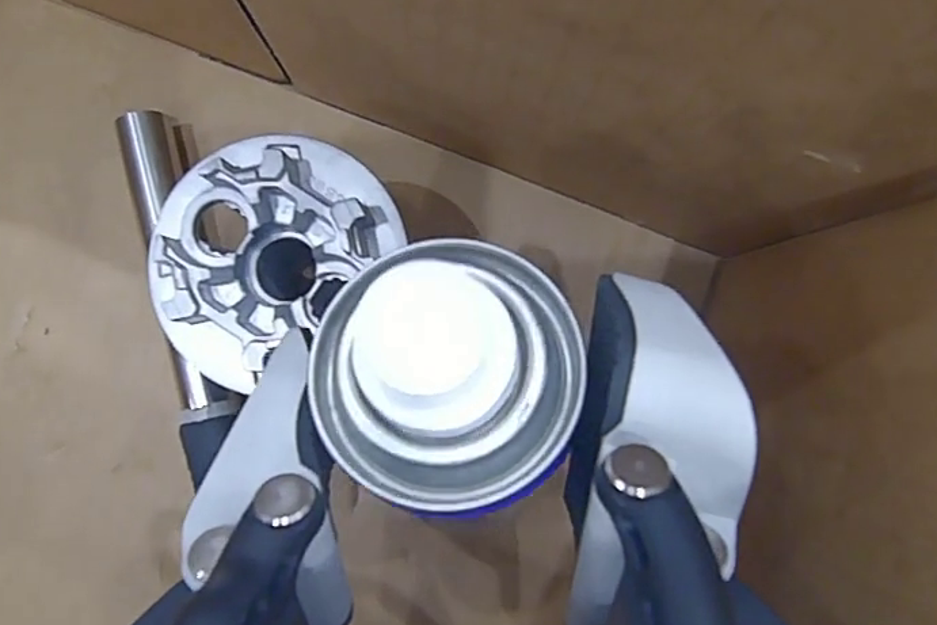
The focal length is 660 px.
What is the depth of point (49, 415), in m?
0.200
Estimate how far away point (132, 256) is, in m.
0.201
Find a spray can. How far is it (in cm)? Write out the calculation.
Position in the image: (449, 362)
Edge pixels: (403, 506), (491, 244)
Apparent size = sqrt((491 - 403)^2 + (506 - 244)^2) = 276 px
Physical size ≈ 4.0 cm
Distance = focal length * physical size / apparent size = 660 * 4.0 / 276 = 9.6 cm
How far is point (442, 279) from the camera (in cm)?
9.3
